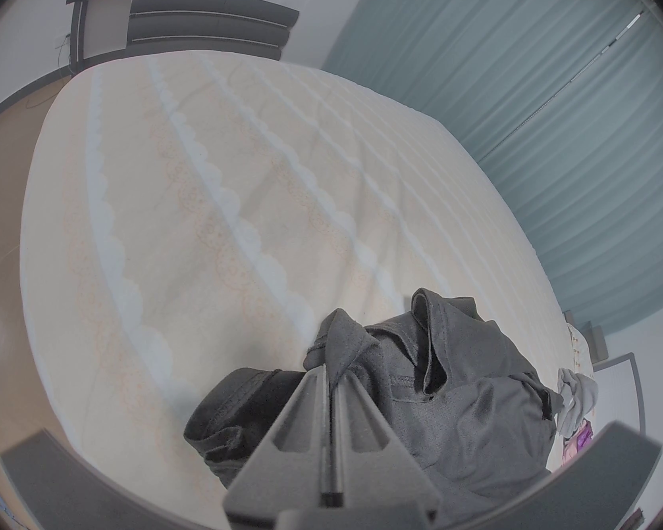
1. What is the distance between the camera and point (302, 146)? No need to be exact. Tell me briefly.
Approximately 190mm.
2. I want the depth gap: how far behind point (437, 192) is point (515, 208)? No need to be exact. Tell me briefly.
Something like 751mm.
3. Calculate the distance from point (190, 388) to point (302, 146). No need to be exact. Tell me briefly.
Around 215mm, point to point.
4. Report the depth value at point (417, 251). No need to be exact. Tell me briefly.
Maybe 204mm.
